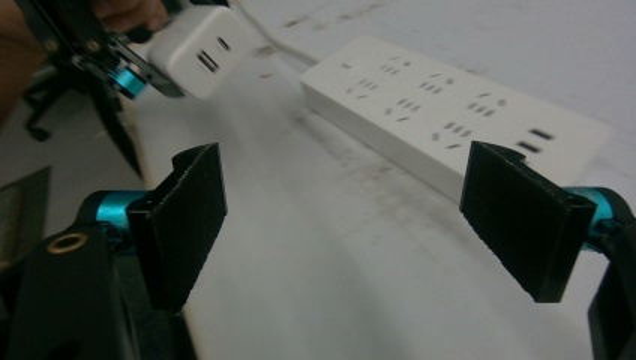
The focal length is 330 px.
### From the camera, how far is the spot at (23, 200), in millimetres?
1506 mm or so.

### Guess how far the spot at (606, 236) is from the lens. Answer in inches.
I'd say 2.9 in.

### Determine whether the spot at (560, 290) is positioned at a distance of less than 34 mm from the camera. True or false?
false

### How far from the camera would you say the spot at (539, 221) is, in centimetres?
Somewhere near 7.8 cm.

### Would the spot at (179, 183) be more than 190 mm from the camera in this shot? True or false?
false

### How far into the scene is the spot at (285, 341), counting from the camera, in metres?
Roughly 0.183 m from the viewpoint.

